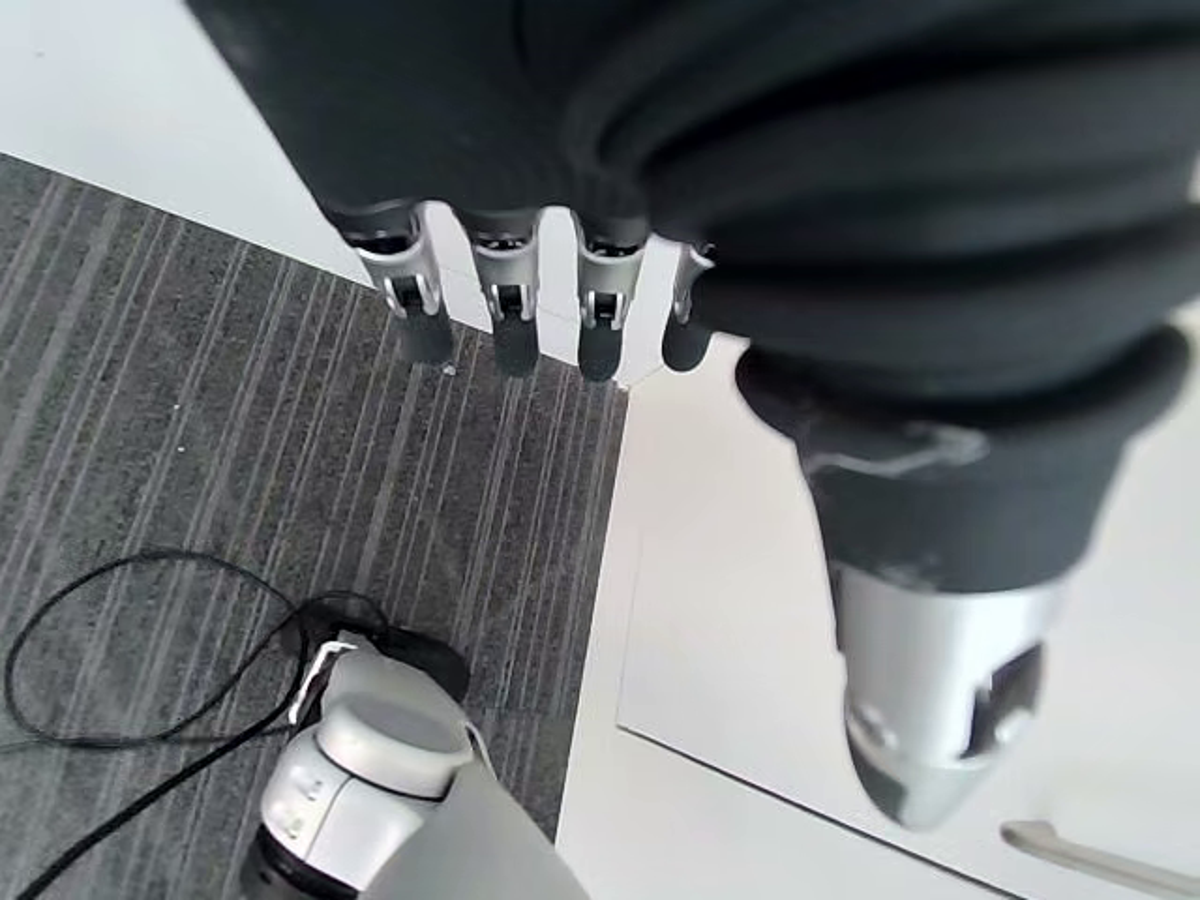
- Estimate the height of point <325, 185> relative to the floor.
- Its height is 58.8 cm.
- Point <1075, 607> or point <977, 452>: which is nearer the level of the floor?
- Point <1075, 607> is lower.
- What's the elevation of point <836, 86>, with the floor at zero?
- It's 63.9 cm up.
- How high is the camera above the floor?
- The camera is at 66.6 cm.
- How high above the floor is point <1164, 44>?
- It's 65.3 cm up.
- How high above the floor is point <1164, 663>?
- Its height is 54.4 cm.
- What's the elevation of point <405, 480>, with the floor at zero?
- Its height is 0.0 cm.
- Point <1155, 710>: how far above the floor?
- Its height is 54.1 cm.
